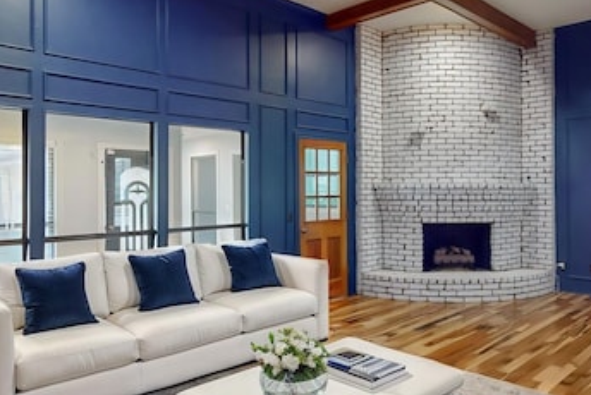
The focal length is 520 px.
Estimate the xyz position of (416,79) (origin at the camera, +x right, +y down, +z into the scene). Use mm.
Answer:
(1498, -1440, 6181)

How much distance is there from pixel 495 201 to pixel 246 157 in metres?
3.03

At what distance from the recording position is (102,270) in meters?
3.75

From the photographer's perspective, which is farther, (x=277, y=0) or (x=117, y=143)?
(x=117, y=143)

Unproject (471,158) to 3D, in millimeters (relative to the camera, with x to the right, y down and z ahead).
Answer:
(2157, -470, 6082)

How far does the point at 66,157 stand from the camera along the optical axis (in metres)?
6.45

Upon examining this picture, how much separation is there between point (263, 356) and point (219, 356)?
57.7 inches

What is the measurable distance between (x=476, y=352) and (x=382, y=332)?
0.91m

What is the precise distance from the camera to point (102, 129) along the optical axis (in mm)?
6465

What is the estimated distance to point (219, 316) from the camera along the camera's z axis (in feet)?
11.9

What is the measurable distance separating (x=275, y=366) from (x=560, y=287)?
5.09m

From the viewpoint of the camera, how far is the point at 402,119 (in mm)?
6289

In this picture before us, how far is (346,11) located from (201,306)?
3.55 meters

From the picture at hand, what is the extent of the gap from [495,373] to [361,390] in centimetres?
157

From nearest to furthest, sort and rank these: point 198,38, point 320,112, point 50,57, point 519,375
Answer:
point 519,375 < point 50,57 < point 198,38 < point 320,112

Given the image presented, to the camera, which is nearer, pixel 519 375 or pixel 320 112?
pixel 519 375

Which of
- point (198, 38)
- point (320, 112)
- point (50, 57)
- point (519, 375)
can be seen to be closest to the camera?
point (519, 375)

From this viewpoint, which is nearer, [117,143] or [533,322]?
[533,322]

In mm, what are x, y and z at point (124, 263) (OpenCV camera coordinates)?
(-1163, 459, 3854)

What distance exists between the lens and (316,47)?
580 centimetres

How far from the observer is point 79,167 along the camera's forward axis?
6551 millimetres

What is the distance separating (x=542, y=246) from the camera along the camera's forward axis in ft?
20.1

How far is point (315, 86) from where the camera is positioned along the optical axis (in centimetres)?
579
